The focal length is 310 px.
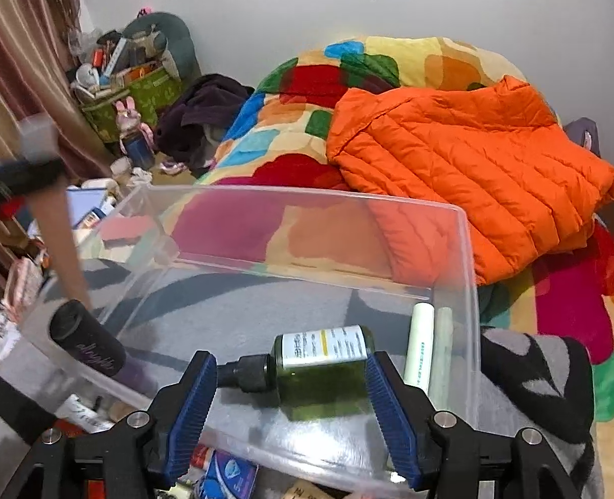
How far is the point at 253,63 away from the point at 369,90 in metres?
1.170

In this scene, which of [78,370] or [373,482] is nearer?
[373,482]

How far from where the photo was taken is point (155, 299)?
24.2 cm

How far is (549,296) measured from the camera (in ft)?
1.058

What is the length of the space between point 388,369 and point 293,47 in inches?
66.70

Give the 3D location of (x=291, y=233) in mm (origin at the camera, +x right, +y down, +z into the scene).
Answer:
(-11, -12, 226)

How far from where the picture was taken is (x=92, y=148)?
1456 mm

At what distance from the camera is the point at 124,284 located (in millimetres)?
231

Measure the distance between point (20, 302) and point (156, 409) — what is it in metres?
0.717

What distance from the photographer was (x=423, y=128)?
406 millimetres

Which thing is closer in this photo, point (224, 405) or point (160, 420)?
point (160, 420)

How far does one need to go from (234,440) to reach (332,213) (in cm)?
15.1

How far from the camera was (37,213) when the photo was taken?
0.373 ft

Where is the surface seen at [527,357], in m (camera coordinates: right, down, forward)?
(0.157, 0.070, 0.169)

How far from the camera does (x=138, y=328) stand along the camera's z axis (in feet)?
0.722

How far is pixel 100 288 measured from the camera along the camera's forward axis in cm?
20.5

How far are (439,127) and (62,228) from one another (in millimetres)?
457

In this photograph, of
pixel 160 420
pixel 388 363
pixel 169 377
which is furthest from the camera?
pixel 169 377

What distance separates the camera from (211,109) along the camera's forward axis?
80.5 centimetres

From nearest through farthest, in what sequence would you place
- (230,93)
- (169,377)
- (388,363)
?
1. (388,363)
2. (169,377)
3. (230,93)

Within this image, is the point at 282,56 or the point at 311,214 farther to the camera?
the point at 282,56

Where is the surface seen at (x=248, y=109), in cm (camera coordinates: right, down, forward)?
(-13.6, -34.1, 69.4)

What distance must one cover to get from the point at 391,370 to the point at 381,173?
339 mm
